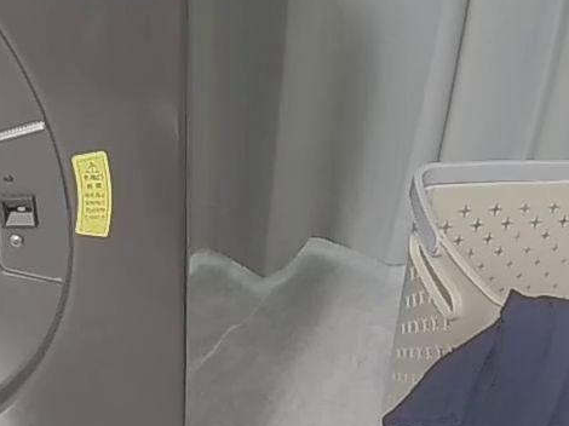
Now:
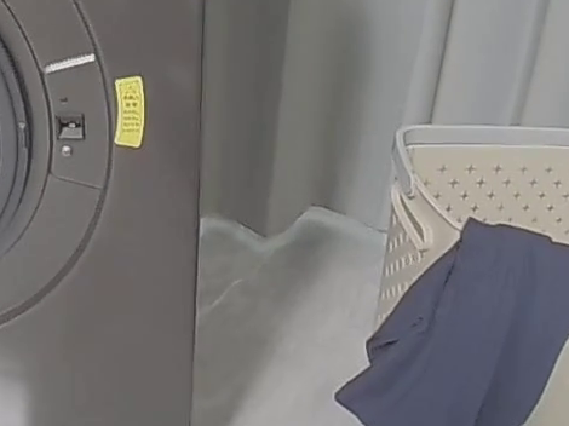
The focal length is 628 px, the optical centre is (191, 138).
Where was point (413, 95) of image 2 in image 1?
[424, 119]
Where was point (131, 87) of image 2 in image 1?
[92, 165]
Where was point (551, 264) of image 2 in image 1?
out of view
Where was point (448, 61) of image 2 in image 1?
[460, 78]
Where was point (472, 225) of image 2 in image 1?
[514, 300]
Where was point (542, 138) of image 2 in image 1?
out of view
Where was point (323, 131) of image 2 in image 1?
[325, 158]
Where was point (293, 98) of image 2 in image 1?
[292, 126]
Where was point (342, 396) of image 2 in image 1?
out of view
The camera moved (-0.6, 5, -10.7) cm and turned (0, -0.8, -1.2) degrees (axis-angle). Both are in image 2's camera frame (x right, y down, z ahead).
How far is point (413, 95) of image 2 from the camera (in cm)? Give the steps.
In image 1: (424, 119)
Lens distortion: too large to triangulate
Depth by eye: about 103.4 cm
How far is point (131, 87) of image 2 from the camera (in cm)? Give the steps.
In image 1: (92, 165)
Lens distortion: small
Without the rotation = (92, 165) rotated by (0, 0.8, 1.2) degrees = (100, 163)
Shift in y = 163 - 87 = 76 px
Pixels from centre = 163 - 138 = 25 px
Depth = (focal length * move down - pixels from centre * move ahead) / shift = (628 * 5 - 25 * (-10.7)) / 76 = (3140 - (-267.5)) / 76 = 3407.5 / 76 = 44.8 cm
